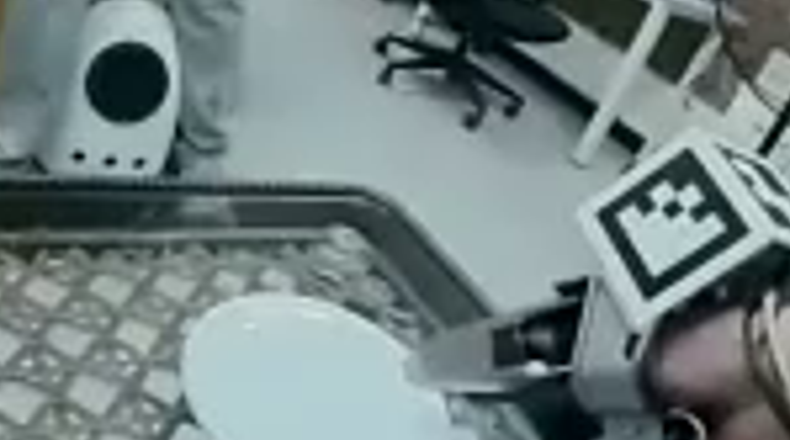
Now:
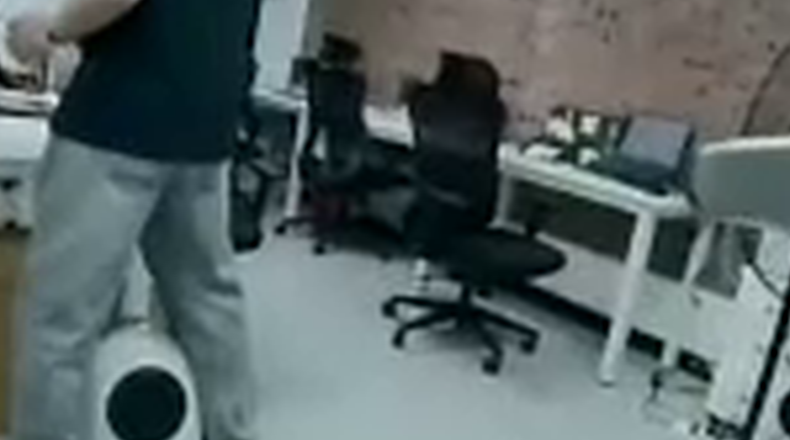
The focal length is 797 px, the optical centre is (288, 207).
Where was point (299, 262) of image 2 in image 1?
out of view
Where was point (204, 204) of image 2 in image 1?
out of view
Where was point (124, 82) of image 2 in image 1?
out of view
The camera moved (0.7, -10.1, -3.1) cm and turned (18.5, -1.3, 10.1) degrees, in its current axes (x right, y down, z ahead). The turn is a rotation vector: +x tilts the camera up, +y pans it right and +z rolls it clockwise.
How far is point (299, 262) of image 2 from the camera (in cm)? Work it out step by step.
Match in image 1: out of view, so can't triangulate
Depth ≈ 415.6 cm
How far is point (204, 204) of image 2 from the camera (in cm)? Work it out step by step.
Match in image 1: out of view, so can't triangulate
Depth ≈ 159.9 cm
